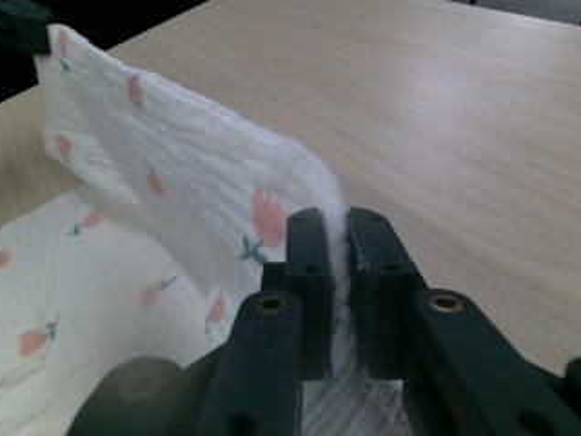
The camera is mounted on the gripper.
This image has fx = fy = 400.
The cloth at <186, 191> sits 7.8in from the camera.
The distance between the camera and the surface at <360, 29> comes out to 16.1in.
The vector from the cloth at <186, 191> to the surface at <360, 29> has a length of 12.1in.
Along the camera's viewing axis, the surface at <445, 336> is 2.4in out.
Of the surface at <313, 264> and the surface at <296, 153>, nearest the camera position is the surface at <313, 264>.
From the look of it, the surface at <86, 329> is 9.1in from the camera.
The surface at <39, 340> appears at a camera distance of 9.2in.
The distance of the surface at <296, 153> from the surface at <191, 282> is about 5.0in.
